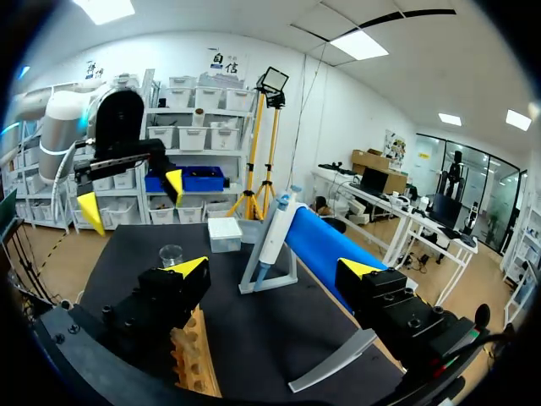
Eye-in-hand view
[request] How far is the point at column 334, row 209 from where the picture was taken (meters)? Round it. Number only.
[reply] 2.62
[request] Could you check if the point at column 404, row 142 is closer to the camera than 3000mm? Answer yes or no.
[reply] No
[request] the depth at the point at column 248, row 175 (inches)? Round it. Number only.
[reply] 72
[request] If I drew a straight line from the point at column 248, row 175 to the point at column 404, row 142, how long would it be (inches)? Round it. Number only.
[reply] 178
